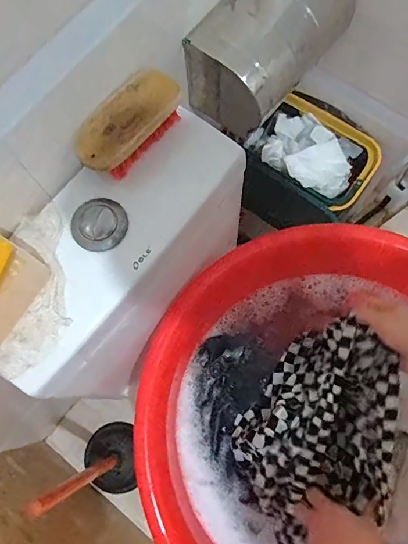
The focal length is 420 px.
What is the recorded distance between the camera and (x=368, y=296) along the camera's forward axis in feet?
2.104

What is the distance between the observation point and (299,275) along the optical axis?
0.655 m

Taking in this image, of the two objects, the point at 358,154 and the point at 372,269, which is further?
the point at 358,154

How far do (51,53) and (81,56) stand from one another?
0.115 ft

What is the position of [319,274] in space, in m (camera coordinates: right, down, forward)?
(0.179, 0.004, 0.650)

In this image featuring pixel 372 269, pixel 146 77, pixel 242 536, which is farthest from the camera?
pixel 372 269

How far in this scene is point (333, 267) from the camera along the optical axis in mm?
638

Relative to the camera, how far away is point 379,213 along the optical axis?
988mm

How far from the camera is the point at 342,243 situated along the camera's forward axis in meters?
0.588

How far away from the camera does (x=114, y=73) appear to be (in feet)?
1.675

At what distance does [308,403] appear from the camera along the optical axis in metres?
0.528

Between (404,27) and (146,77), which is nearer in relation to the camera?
(146,77)

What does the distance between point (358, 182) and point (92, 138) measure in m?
0.475

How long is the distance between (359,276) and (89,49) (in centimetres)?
48.0

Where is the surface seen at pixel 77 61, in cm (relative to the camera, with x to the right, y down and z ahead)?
(-15.0, -25.0, 50.0)

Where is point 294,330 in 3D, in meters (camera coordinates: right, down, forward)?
(0.137, 0.089, 0.637)

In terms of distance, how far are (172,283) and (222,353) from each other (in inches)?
5.81

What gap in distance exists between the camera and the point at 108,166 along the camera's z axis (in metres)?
0.423

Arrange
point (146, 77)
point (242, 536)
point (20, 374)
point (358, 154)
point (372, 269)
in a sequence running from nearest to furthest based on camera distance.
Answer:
point (20, 374) < point (146, 77) < point (242, 536) < point (372, 269) < point (358, 154)

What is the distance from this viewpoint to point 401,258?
1.903 feet

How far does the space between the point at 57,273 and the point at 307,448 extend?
14.15 inches

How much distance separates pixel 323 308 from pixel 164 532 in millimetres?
370

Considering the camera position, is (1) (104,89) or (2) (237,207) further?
(2) (237,207)
